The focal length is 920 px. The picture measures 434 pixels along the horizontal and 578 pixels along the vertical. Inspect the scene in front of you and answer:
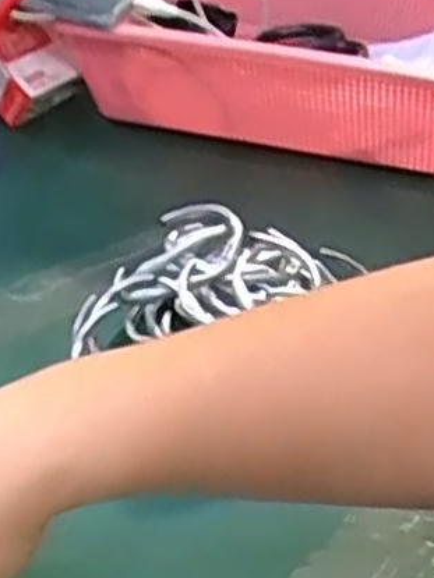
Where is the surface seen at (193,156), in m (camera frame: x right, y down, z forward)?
(-0.014, -0.082, 0.592)

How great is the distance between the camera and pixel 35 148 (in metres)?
0.618

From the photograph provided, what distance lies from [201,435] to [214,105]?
0.331 metres

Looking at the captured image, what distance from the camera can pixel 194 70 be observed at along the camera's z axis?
55.9 centimetres

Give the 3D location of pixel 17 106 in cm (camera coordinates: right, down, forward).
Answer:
(-12.5, -11.4, 60.9)

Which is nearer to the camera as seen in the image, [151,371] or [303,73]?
[151,371]

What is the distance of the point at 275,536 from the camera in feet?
1.166

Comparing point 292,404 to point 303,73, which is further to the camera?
point 303,73

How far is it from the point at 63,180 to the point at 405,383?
0.360 meters

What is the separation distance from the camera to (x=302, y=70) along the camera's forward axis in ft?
1.711

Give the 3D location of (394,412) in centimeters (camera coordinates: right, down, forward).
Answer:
(5.4, 3.8, 27.4)

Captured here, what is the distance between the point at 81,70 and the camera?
60.3 centimetres

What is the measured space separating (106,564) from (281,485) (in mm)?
86

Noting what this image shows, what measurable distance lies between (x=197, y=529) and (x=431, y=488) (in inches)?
4.17

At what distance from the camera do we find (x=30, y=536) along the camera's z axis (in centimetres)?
28.2

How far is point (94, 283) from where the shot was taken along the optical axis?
491 millimetres

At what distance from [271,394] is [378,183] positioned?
31.0 centimetres

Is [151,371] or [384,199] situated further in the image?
[384,199]

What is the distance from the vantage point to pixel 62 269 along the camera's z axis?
0.507 metres

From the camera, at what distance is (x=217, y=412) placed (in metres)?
0.280

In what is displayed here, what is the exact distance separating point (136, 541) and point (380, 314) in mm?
134
